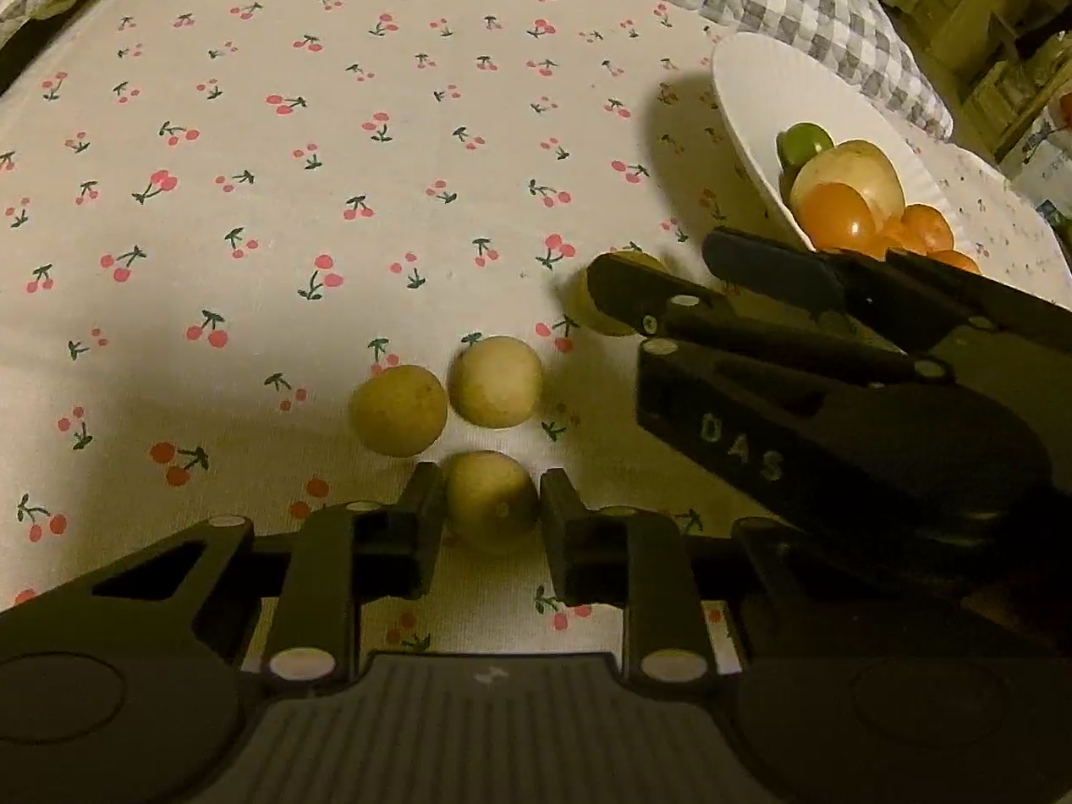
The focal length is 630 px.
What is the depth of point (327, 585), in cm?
7.7
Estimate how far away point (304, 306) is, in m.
0.192
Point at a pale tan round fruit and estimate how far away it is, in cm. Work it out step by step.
Location: (398, 412)
Opposite edges: (358, 436), (443, 389)
Apparent size = √((443 - 358)² + (436 - 389)²) = 97 px
True size ≈ 2.6 cm
Distance = focal length · true size / apparent size = 630 · 2.6 / 97 = 16.9 cm
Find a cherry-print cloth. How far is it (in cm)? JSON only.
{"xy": [289, 167], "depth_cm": 21.9}
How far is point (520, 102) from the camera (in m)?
0.269
